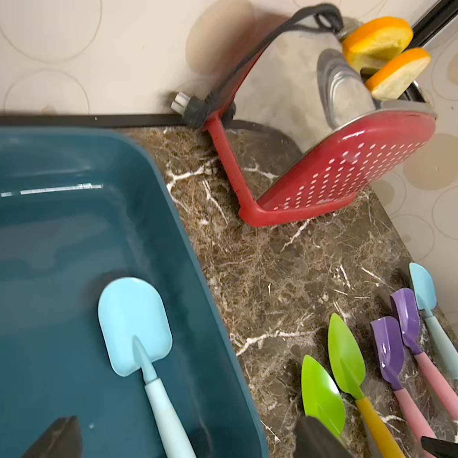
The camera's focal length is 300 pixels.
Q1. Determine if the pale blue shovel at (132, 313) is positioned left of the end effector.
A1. yes

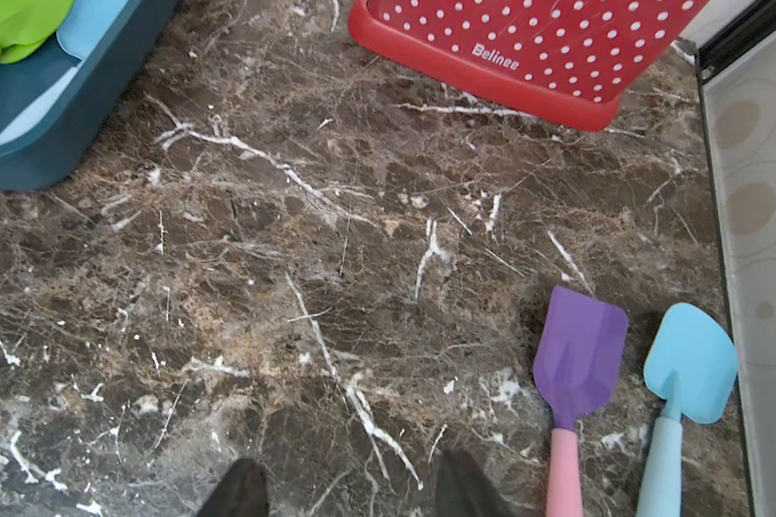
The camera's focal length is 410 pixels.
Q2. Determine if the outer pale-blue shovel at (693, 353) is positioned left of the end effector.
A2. no

